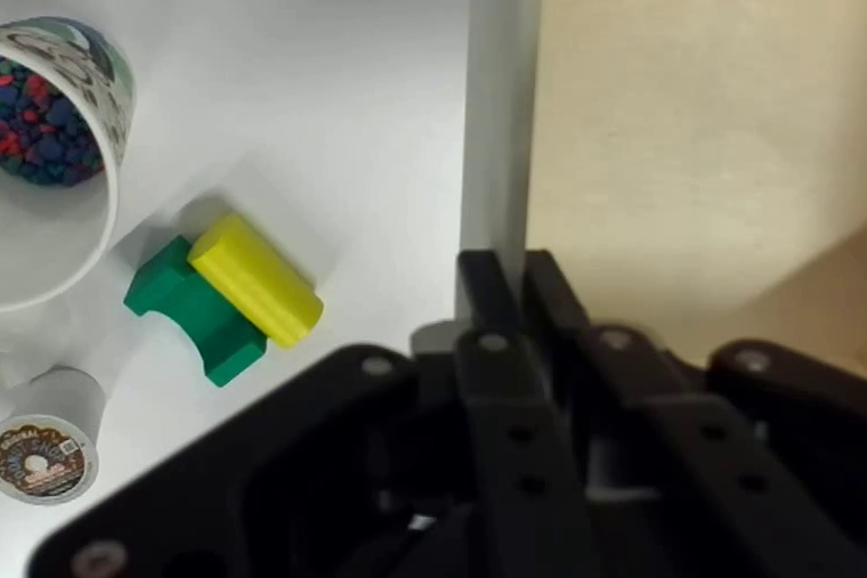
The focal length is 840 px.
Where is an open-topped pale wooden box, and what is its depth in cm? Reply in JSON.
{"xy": [801, 71], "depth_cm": 20.6}
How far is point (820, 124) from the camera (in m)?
0.21
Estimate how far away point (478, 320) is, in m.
0.14
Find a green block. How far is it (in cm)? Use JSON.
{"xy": [172, 293], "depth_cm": 36.7}
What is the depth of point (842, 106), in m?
0.21
